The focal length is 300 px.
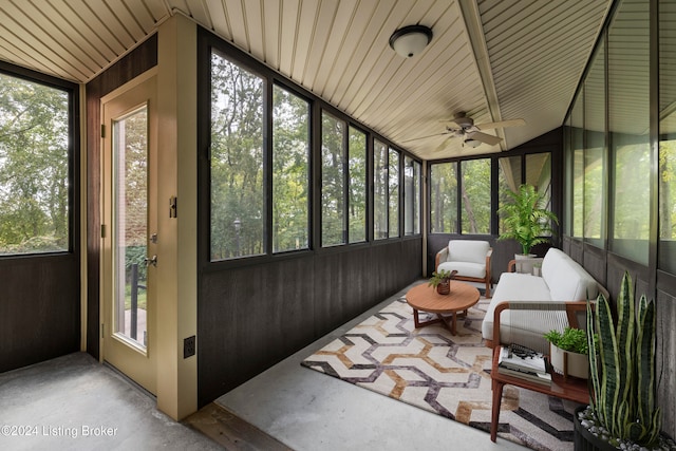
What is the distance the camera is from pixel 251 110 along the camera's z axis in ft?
7.97

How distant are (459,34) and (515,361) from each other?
2.18 meters

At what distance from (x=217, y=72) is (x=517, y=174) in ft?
17.9

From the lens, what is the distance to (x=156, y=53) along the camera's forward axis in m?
2.02

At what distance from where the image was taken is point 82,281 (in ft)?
9.18

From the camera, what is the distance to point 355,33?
2.06 m

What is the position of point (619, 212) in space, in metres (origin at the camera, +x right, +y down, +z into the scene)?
(1.84, -0.08, 1.98)

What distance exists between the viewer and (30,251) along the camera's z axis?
2.57 m

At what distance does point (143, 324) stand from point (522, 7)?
3469 mm

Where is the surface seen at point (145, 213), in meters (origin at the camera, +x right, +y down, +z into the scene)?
(-1.40, -0.08, 2.20)

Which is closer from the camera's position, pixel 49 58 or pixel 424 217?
pixel 49 58

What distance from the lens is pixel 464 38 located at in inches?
86.5

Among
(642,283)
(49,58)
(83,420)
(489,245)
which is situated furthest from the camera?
(489,245)

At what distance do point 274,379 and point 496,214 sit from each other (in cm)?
509

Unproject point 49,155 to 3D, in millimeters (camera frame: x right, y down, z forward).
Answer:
(-2507, -605, 2631)

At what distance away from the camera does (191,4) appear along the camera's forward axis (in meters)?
1.73

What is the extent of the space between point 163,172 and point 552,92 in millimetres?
4229

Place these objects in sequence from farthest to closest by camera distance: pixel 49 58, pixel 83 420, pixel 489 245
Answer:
pixel 489 245, pixel 49 58, pixel 83 420

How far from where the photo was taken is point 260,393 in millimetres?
2168

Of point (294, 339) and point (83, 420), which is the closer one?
point (83, 420)

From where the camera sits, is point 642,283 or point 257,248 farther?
point 257,248

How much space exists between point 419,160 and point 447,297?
3.67 meters

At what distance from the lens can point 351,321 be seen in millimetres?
3689
